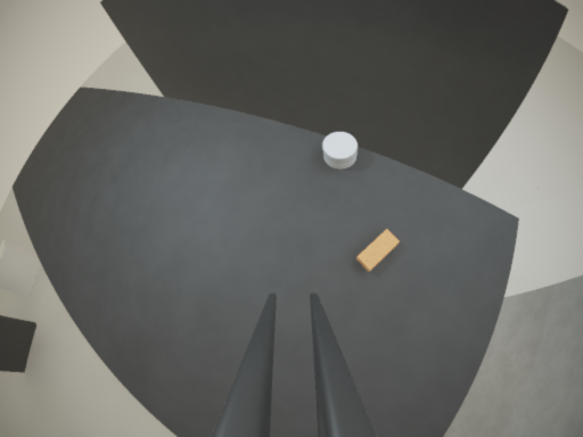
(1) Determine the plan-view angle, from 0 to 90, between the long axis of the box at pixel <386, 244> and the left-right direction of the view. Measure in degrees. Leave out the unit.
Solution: 39
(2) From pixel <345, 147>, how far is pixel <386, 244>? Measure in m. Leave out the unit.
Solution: 0.17
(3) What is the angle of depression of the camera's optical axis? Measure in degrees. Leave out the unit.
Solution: 66
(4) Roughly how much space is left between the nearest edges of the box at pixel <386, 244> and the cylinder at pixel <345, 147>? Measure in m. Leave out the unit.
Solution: 0.13
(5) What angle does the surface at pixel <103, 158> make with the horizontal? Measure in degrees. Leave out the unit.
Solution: 0
